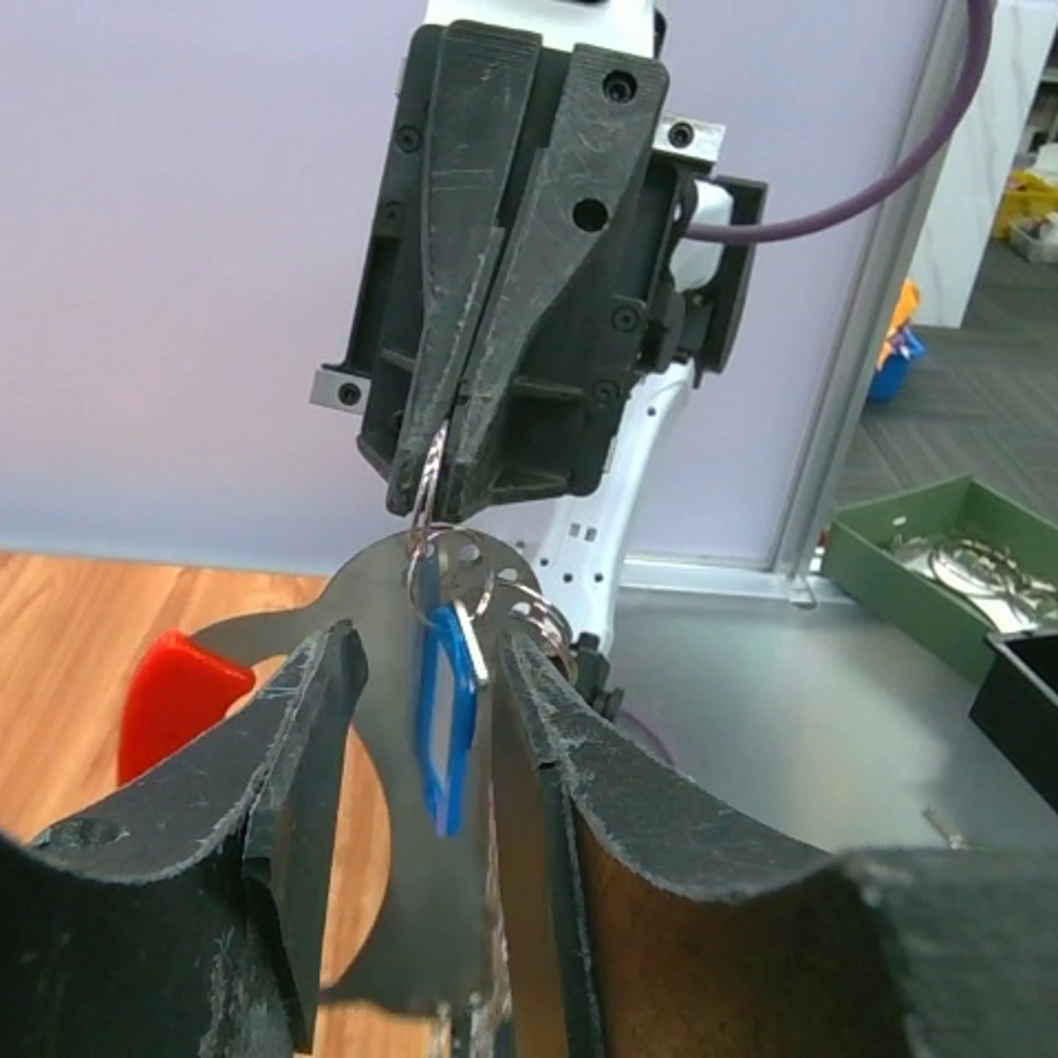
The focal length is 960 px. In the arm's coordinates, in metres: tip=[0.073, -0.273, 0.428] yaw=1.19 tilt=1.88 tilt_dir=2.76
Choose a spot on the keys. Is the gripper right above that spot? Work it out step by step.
Keys: at (450, 591)
Spot straight below the gripper: (414, 710)
Error right in the image ≈ 0.006 m
Error up in the image ≈ 0.013 m
Image right, in the arm's axes = (cos(yaw), sin(yaw)) = (cos(1.19), sin(1.19)) = (0.372, 0.928)
Image up, in the arm's axes = (-sin(yaw), cos(yaw)) = (-0.928, 0.372)
Move = error right × image right + error up × image up = 0.006 × (0.372, 0.928) + 0.013 × (-0.928, 0.372) = (-0.010, 0.010) m
Target = tip + move = (0.073, -0.273) + (-0.010, 0.010) = (0.063, -0.263) m
Length of the move = √((-0.010)² + 0.010²) = 0.014 m
Lined up (within 0.02 m)? 0.014 < 0.02, so yes
